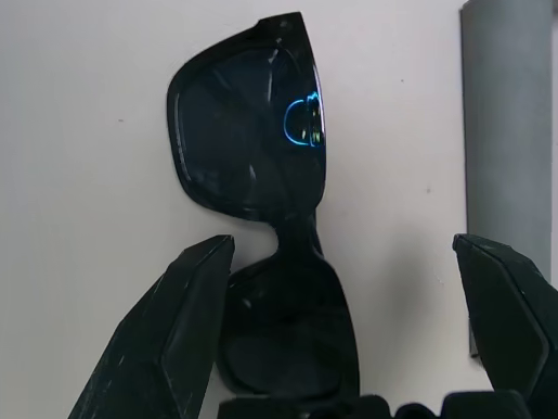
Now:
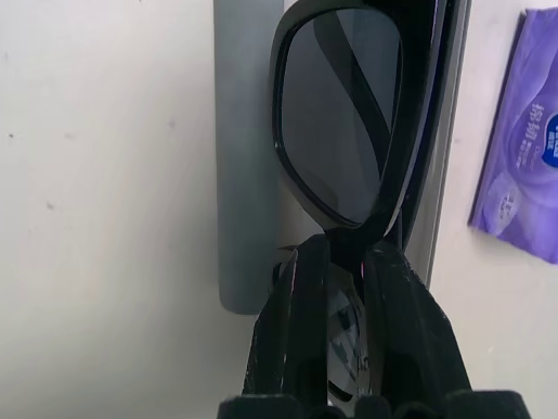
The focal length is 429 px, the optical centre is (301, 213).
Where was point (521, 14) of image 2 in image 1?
out of view
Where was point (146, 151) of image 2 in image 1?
[416, 225]
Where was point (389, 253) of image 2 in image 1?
on the gripper
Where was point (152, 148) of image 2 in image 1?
[420, 221]
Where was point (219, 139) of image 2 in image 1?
[478, 206]
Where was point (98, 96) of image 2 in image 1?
[379, 179]
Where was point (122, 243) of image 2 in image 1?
[394, 315]
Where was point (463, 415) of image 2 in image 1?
on the gripper
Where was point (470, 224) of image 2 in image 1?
out of view
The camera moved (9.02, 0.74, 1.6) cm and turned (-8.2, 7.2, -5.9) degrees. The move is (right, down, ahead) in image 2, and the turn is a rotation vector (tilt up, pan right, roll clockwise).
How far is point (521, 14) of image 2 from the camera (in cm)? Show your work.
Match in image 1: out of view, so can't triangulate
Estimated depth ≈ 22.2 cm
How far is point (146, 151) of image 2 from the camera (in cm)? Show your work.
Match in image 1: (416, 225)
Lens distortion: small
Corrected for the turn = (416, 225) rotated by (8.2, -7.2, 5.9) degrees = (362, 173)
Shift in x = 362 − 146 = 216 px
Pixels from centre = 362 − 301 = 61 px
Depth = (focal length × move right − pixels from centre × move ahead) ÷ shift = (429 × 9.02 − 61 × 1.6) ÷ 216 = (3869.58 − 97.6) ÷ 216 = 3771.98 ÷ 216 = 17.5 cm
